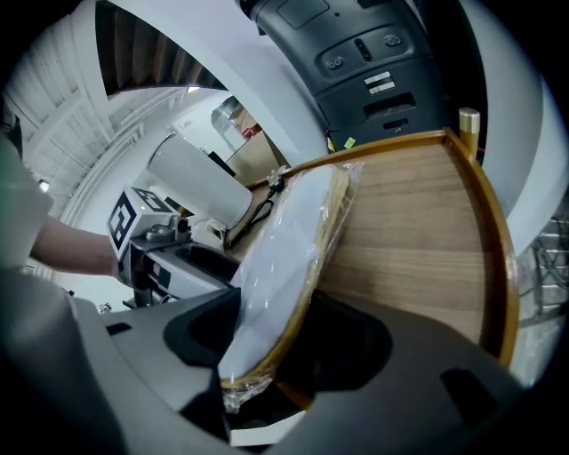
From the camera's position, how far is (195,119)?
2.397 m

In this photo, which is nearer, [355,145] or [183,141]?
[183,141]

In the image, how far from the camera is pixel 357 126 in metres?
0.441

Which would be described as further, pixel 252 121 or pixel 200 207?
pixel 252 121

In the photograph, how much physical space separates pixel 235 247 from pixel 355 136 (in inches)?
25.86

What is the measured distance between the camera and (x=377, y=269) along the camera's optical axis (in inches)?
3.61

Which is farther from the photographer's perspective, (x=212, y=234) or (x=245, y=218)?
(x=245, y=218)

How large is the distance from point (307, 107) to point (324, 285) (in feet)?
3.140

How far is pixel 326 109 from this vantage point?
18.17 inches

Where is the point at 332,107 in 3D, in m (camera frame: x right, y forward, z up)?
(0.232, 0.433, 0.505)

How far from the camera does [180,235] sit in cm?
16.8

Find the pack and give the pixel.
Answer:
(284, 259)

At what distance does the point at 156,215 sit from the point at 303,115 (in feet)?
2.745

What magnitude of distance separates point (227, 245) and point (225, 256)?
10.8 cm

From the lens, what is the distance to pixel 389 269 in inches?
3.33

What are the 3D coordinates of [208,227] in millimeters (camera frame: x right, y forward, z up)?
(-155, 281, 1)

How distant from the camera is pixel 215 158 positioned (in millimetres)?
572

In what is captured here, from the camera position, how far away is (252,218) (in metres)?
0.271
